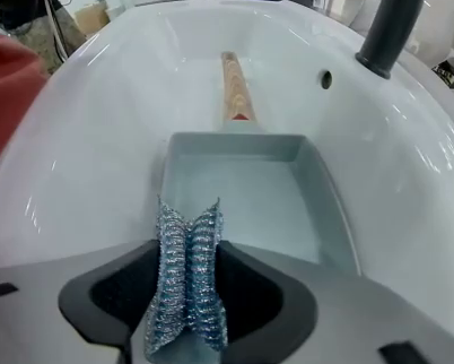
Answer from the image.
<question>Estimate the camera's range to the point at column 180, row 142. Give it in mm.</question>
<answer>approximately 191mm</answer>
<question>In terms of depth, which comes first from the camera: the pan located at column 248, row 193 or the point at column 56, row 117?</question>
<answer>the point at column 56, row 117</answer>
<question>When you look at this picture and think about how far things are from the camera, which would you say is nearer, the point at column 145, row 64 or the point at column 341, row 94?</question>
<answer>the point at column 341, row 94</answer>
